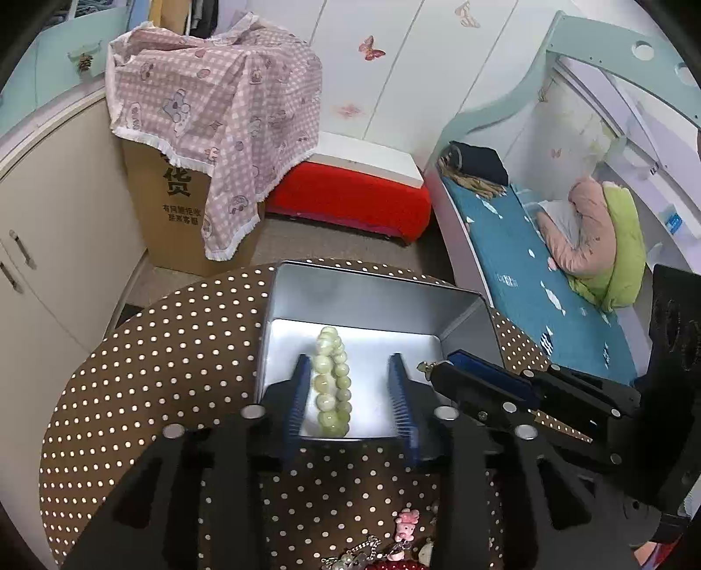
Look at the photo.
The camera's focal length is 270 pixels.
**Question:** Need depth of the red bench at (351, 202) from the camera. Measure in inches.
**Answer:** 47.1 inches or so.

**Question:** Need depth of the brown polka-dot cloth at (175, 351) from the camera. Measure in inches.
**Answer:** 6.4 inches or so.

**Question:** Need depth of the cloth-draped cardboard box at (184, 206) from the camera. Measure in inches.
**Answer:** 28.9 inches or so.

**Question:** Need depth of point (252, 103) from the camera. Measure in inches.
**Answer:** 19.8 inches or so.

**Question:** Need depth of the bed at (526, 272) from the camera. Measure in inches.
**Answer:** 35.7 inches or so.

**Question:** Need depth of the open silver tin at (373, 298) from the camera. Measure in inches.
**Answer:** 7.0 inches or so.

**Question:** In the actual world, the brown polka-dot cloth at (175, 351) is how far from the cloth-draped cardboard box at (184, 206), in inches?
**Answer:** The distance is about 30.7 inches.

